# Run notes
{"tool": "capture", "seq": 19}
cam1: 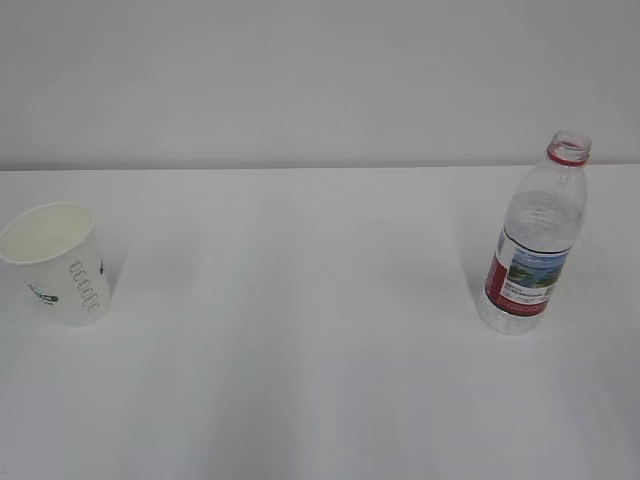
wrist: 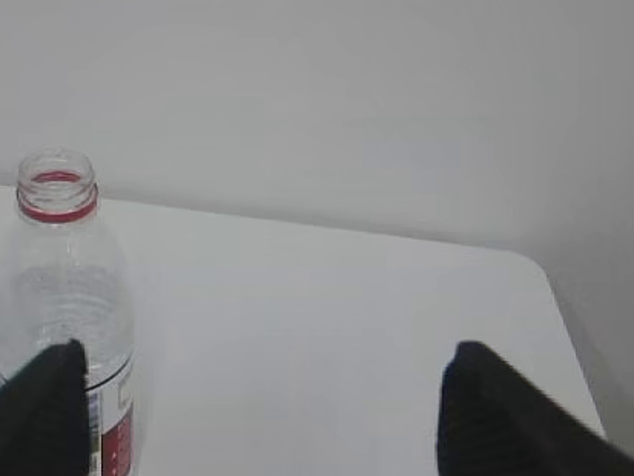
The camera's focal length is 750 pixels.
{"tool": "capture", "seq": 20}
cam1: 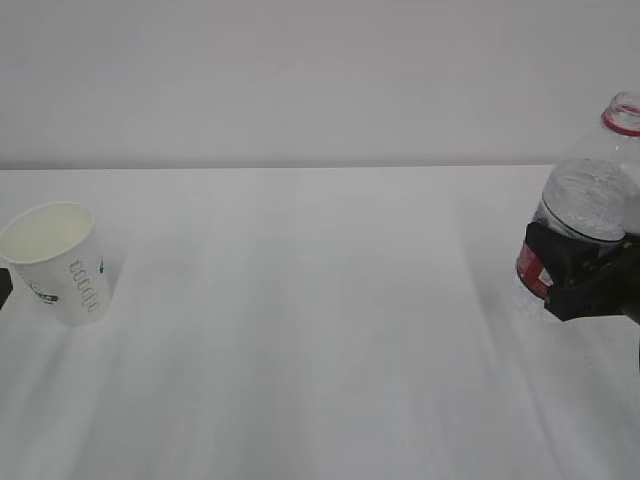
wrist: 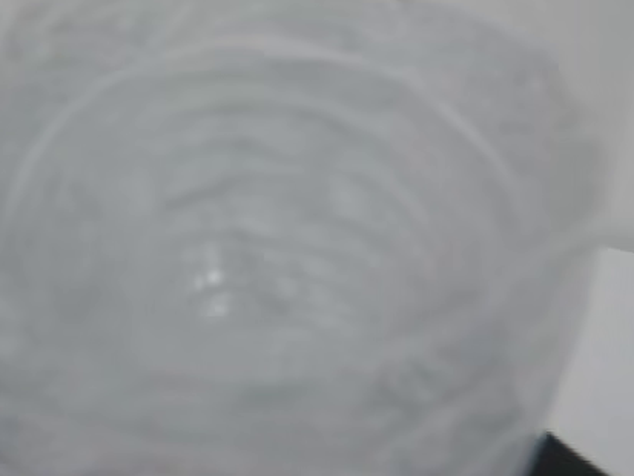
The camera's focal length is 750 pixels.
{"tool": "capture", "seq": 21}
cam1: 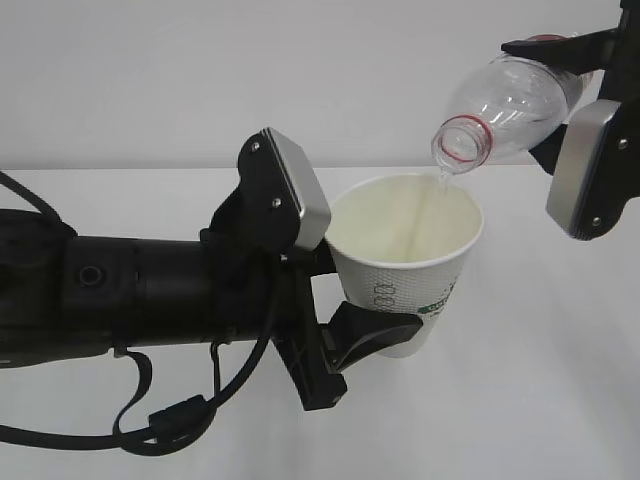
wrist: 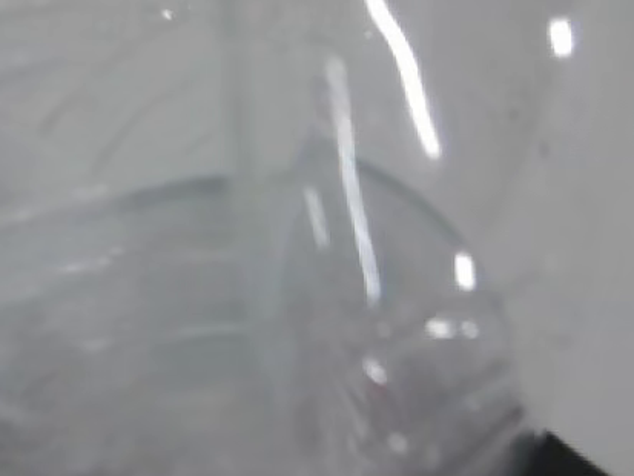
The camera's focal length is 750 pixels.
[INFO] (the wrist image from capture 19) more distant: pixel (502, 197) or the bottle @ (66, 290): Pixel (502, 197)
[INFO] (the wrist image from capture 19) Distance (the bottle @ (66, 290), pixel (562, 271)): 0.510 m
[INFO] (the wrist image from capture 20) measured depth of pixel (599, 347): 0.361 m
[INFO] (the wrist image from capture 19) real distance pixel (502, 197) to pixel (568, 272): 0.108 m
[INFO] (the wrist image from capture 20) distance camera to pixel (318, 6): 0.395 m
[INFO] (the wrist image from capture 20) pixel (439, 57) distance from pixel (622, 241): 0.148 m
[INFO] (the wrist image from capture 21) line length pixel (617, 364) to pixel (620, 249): 0.047 m
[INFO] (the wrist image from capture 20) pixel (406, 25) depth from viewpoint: 0.392 m
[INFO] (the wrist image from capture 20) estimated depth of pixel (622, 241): 0.435 m
